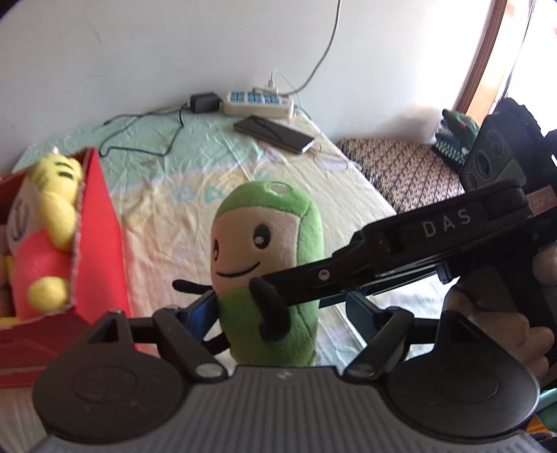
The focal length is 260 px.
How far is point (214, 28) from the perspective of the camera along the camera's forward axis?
45.0 centimetres

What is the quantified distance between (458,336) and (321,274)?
0.201ft

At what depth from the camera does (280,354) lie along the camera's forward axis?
0.120m

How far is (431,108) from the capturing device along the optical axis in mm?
930

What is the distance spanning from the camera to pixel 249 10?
1.462 feet

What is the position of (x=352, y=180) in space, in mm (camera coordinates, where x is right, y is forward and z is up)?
(116, 451, 93)

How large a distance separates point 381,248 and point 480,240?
4.1 cm

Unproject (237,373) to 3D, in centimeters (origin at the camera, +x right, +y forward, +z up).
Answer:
(-1.3, 5.8, -3.6)

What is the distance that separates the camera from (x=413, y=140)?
1.041 m

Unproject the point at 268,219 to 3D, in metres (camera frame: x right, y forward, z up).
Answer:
(-0.009, 0.124, 0.006)

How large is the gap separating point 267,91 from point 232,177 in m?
0.317

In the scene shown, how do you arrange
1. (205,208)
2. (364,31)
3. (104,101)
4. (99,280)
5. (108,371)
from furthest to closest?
(364,31) → (104,101) → (205,208) → (99,280) → (108,371)

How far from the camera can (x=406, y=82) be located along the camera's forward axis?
30.69 inches

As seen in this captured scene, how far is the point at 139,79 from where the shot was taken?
18.19 inches

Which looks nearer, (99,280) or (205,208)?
(99,280)

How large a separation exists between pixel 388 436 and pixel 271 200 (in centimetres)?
11.1

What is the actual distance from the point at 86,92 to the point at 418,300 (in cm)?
78.1

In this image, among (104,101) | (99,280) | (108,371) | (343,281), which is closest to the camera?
(108,371)

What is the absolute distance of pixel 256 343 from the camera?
120mm

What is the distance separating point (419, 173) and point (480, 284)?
2.632 feet

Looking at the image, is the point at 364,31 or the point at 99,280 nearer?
the point at 99,280

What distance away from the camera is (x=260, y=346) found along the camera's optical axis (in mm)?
119

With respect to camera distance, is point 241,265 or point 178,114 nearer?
point 241,265
